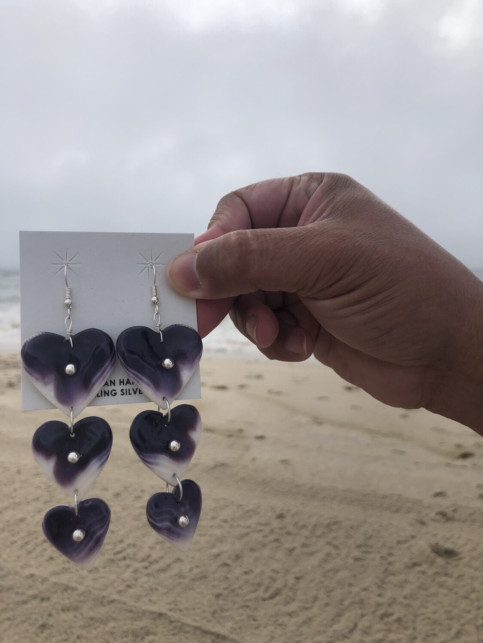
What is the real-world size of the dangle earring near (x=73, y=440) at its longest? 9.4 centimetres, roughly.
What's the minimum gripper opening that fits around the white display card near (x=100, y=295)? It's about 6.0 centimetres across.
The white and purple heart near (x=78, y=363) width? Around 2.7 centimetres, I'd say.
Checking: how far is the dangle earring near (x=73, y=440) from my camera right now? The depth is 20.7 centimetres.
